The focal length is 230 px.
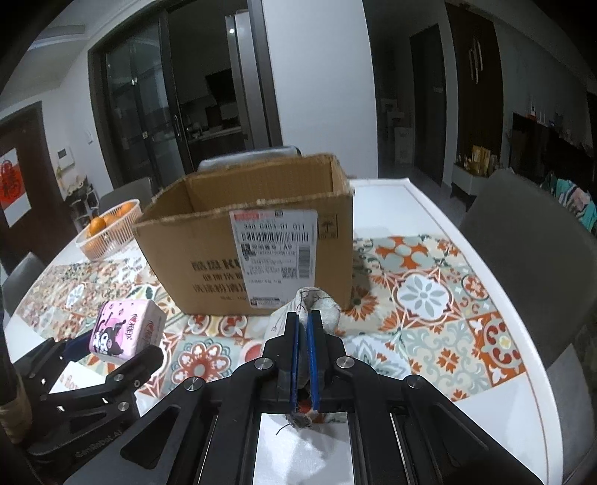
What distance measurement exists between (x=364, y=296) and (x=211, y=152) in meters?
3.605

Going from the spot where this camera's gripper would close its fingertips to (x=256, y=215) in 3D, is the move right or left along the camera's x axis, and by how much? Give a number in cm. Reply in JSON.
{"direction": "left", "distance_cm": 3.8}

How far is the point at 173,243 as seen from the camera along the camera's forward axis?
8.14 inches

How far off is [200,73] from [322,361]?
13.111 ft

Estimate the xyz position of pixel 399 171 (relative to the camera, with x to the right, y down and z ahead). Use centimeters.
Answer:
(135.1, -118.1, 283.3)

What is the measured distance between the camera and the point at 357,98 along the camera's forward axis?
109.0cm

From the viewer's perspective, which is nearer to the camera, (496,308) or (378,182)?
(496,308)

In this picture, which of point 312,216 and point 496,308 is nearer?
point 312,216

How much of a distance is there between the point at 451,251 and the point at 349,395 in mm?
354

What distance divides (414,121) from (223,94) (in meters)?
2.930

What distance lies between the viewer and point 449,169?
2.058 m

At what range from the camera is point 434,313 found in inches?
9.58

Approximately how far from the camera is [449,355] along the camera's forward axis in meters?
0.196

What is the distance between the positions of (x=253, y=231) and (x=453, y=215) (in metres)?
2.213

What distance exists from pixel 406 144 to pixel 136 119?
11.088 feet

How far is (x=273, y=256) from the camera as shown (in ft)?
0.703

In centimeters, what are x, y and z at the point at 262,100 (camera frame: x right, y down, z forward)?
(-25.3, -99.5, 120.4)

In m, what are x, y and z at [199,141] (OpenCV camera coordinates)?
(-1.584, -1.793, 2.999)

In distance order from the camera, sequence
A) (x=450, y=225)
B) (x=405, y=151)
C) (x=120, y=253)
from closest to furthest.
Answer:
1. (x=450, y=225)
2. (x=120, y=253)
3. (x=405, y=151)

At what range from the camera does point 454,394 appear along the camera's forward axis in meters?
0.160

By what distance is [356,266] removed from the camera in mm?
331

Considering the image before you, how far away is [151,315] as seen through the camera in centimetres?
14.1

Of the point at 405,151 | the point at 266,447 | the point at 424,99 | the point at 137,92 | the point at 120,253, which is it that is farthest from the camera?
the point at 405,151

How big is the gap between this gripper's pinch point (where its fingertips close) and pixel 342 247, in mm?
97

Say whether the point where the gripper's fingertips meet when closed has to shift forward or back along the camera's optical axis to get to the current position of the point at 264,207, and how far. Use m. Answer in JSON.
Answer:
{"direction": "forward", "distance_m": 0.052}

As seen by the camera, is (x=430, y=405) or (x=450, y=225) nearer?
(x=430, y=405)

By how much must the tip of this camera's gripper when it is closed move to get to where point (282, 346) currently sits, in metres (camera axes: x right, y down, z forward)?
(-0.010, 0.002, -0.036)
